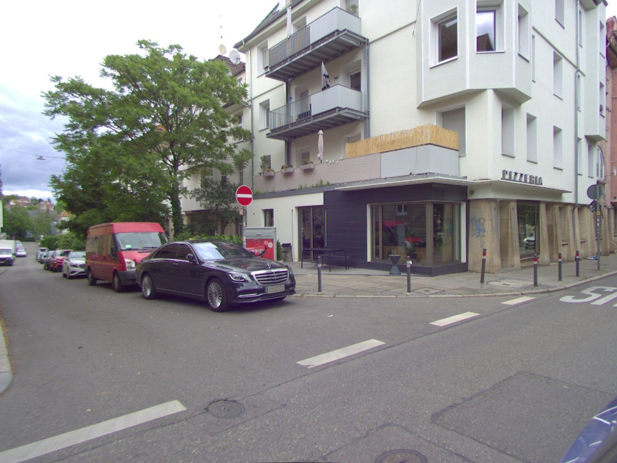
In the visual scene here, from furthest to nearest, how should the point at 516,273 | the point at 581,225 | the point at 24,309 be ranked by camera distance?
the point at 581,225, the point at 516,273, the point at 24,309

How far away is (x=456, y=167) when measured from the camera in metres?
13.8

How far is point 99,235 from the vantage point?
44.5 feet

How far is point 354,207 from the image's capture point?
14819mm

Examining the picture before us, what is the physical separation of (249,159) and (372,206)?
41.1 ft

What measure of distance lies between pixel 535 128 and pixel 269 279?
557 inches

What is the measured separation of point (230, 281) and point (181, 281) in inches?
69.9

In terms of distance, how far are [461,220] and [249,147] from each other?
15.1m

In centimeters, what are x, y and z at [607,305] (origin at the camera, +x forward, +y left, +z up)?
(797, -607, -145)

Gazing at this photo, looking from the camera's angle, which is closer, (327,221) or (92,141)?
(327,221)

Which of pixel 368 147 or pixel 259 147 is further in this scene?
pixel 259 147

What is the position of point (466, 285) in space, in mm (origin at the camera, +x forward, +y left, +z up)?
(10388, -4210, -1389)

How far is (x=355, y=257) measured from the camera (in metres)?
14.8

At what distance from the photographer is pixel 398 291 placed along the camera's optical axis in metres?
9.55

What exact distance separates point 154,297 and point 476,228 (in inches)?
426

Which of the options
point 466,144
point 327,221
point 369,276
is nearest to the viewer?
point 369,276

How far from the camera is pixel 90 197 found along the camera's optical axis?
30.4m

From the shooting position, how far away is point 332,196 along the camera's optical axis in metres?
15.7

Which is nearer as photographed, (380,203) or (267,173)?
(380,203)

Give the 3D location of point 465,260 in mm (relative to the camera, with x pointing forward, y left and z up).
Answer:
(13736, -5567, -985)

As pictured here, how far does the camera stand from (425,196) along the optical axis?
41.0ft

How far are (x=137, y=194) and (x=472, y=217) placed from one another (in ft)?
50.1

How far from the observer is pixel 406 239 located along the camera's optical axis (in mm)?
20922
